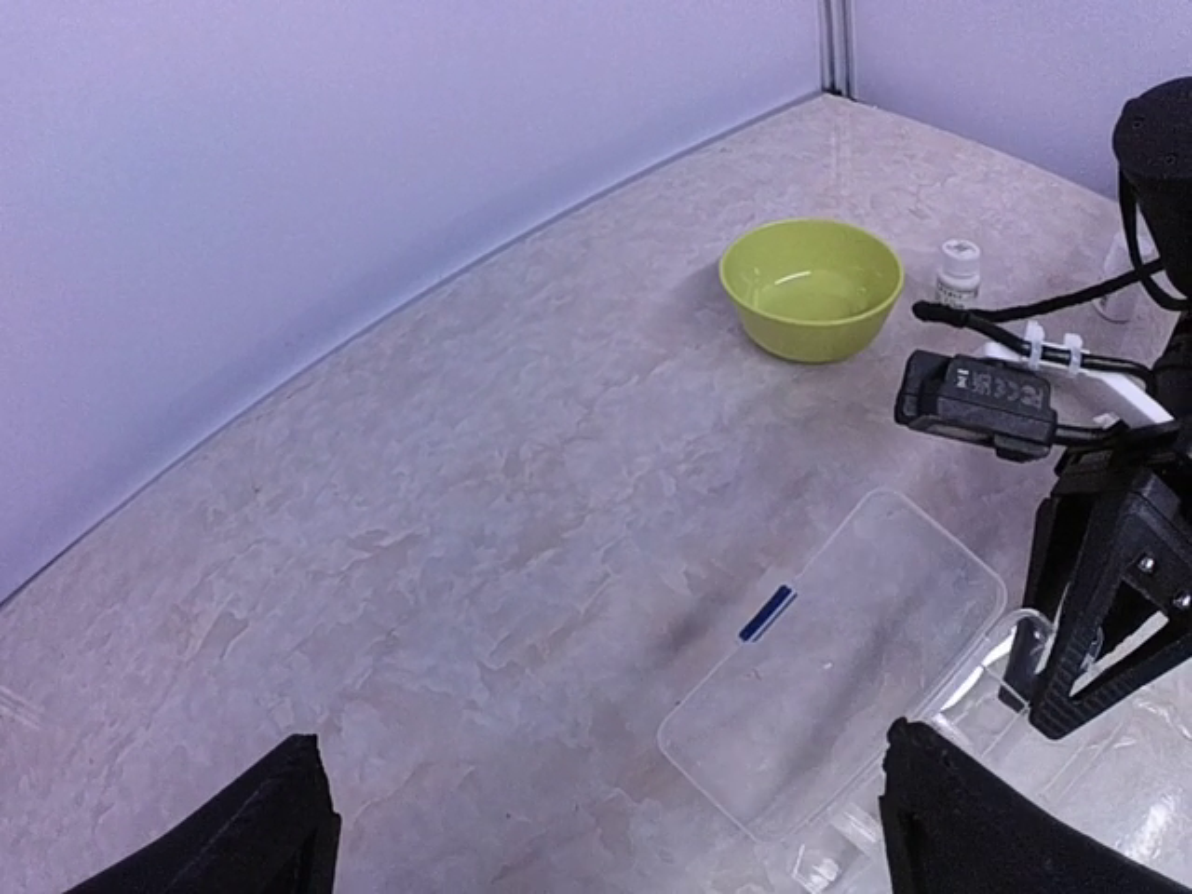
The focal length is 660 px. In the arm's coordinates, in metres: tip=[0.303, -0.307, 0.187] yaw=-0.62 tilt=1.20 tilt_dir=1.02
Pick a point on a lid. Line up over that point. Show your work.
Lid: pixel (846, 650)
Going straight down, the gripper lands at: (688, 872)
Error right in the image ≈ 0.079 m
Error up in the image ≈ 0.089 m
Image right, in the arm's axes = (cos(yaw), sin(yaw)) = (cos(-0.62), sin(-0.62)) = (0.814, -0.581)
Image up, in the arm's axes = (-sin(yaw), cos(yaw)) = (0.581, 0.814)
Move = error right × image right + error up × image up = 0.079 × (0.814, -0.581) + 0.089 × (0.581, 0.814) = (0.116, 0.027) m
Goal = tip + move = (0.303, -0.307) + (0.116, 0.027) = (0.419, -0.280) m
Length of the move = √(0.116² + 0.027²) = 0.119 m
Lined up before the move (within 0.02 m)? 0.119 ≥ 0.02, so no
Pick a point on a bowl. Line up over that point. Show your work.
Bowl: pixel (812, 287)
Going straight down, the gripper lands at: (688, 872)
Error right in the image ≈ 0.118 m
Error up in the image ≈ 0.327 m
Image right, in the arm's axes = (cos(yaw), sin(yaw)) = (cos(-0.62), sin(-0.62)) = (0.814, -0.581)
Image up, in the arm's axes = (-sin(yaw), cos(yaw)) = (0.581, 0.814)
Move = error right × image right + error up × image up = 0.118 × (0.814, -0.581) + 0.327 × (0.581, 0.814) = (0.286, 0.198) m
Goal = tip + move = (0.303, -0.307) + (0.286, 0.198) = (0.589, -0.109) m
Length of the move = √(0.286² + 0.198²) = 0.348 m
Lined up before the move (within 0.02 m)? 0.348 ≥ 0.02, so no
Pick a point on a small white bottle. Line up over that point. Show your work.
Small white bottle: pixel (958, 278)
Going straight down, the gripper lands at: (688, 872)
Error right in the image ≈ 0.208 m
Error up in the image ≈ 0.294 m
Image right, in the arm's axes = (cos(yaw), sin(yaw)) = (cos(-0.62), sin(-0.62)) = (0.814, -0.581)
Image up, in the arm's axes = (-sin(yaw), cos(yaw)) = (0.581, 0.814)
Move = error right × image right + error up × image up = 0.208 × (0.814, -0.581) + 0.294 × (0.581, 0.814) = (0.340, 0.118) m
Goal = tip + move = (0.303, -0.307) + (0.340, 0.118) = (0.643, -0.189) m
Length of the move = √(0.340² + 0.118²) = 0.360 m
Lined up before the move (within 0.02 m)? 0.360 ≥ 0.02, so no
